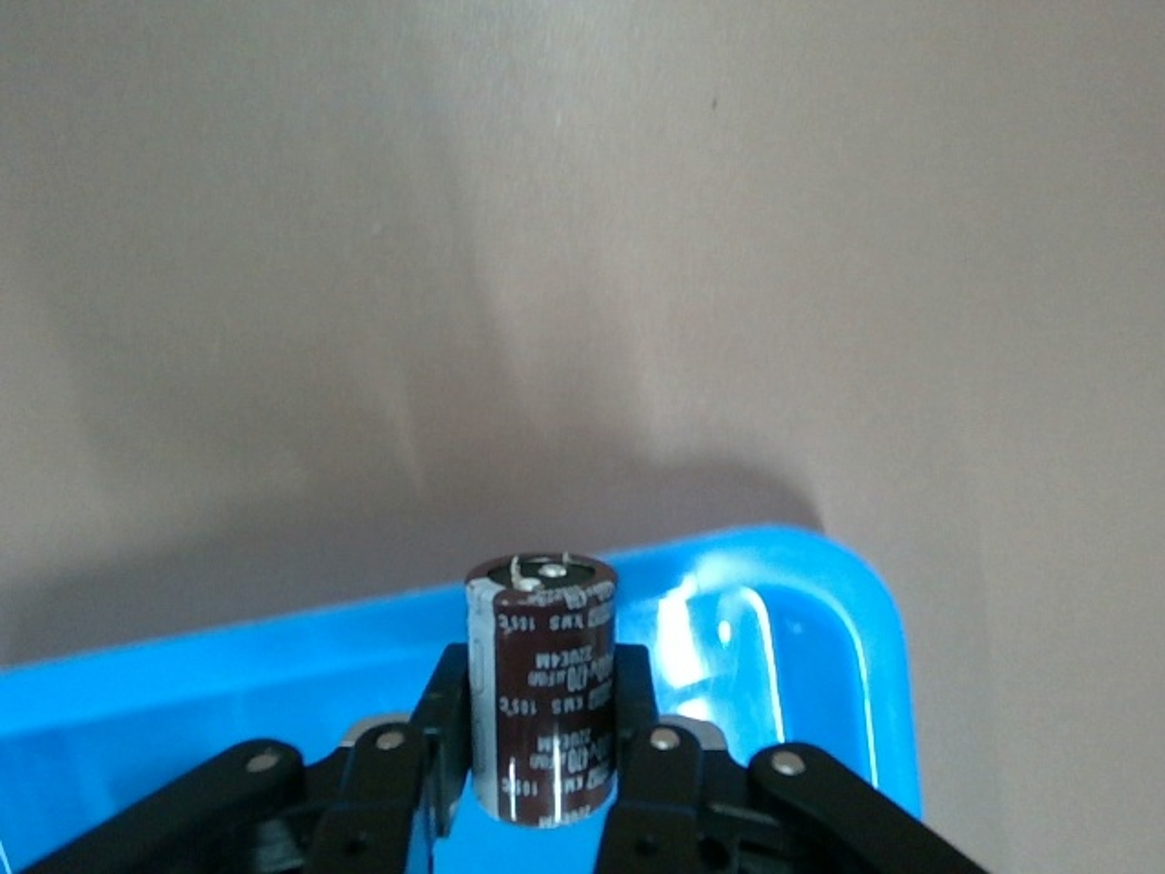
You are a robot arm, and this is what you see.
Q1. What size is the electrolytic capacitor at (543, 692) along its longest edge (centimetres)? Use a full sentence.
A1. Measured end to end, the electrolytic capacitor at (543, 692) is approximately 5.1 cm.

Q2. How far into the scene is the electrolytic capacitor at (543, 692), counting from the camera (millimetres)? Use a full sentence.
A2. The electrolytic capacitor at (543, 692) sits 128 mm from the camera.

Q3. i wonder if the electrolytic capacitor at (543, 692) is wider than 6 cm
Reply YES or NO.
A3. NO

